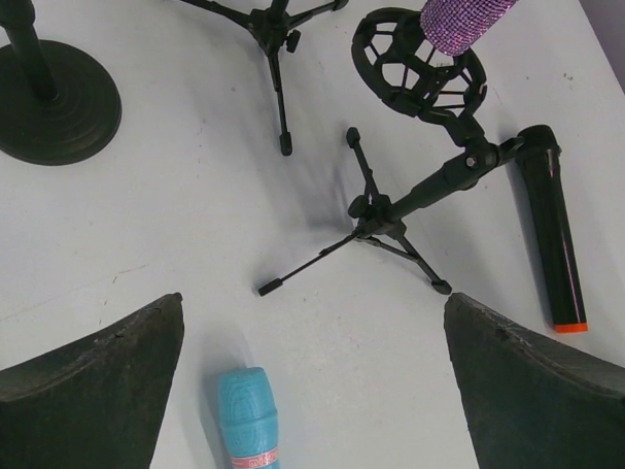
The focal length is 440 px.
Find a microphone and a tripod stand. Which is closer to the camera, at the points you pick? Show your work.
Microphone: at (246, 404), depth ~ 33.1 cm
Tripod stand: at (271, 25), depth ~ 42.0 cm
Depths: 33.1 < 42.0
Closer to the camera: microphone
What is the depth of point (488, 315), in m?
0.12
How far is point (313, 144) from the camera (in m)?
0.45
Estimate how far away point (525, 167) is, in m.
0.52
